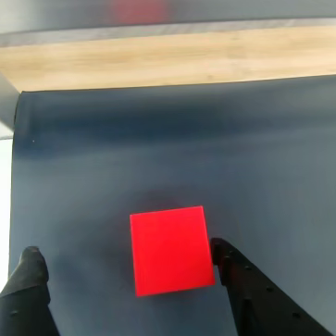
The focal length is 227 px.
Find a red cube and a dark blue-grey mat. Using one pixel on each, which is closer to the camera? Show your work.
Red cube: pixel (170, 250), depth ≈ 8.8 cm
Dark blue-grey mat: pixel (326, 192), depth ≈ 13.0 cm
Depths: 8.8 < 13.0
Closer to the camera: red cube
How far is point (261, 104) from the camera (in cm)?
14.3
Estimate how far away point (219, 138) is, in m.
0.135
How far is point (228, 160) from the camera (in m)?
0.131
